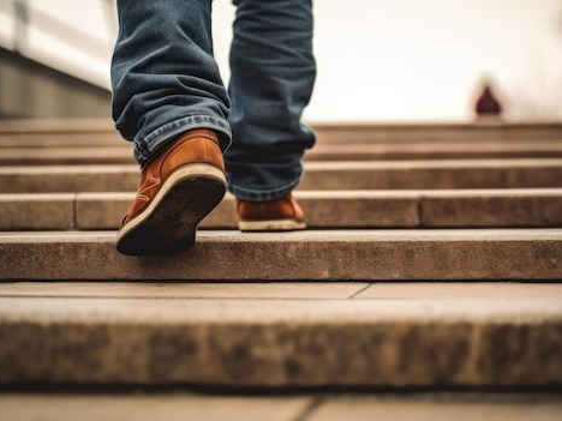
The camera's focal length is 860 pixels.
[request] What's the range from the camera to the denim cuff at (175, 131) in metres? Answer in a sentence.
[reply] I'd estimate 1.21 meters.
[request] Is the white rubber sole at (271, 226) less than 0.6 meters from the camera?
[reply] No
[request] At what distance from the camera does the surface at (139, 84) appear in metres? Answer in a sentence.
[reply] It's 1.22 meters away.
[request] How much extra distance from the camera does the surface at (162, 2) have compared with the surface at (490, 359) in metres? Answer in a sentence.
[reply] It's 0.19 meters farther away.
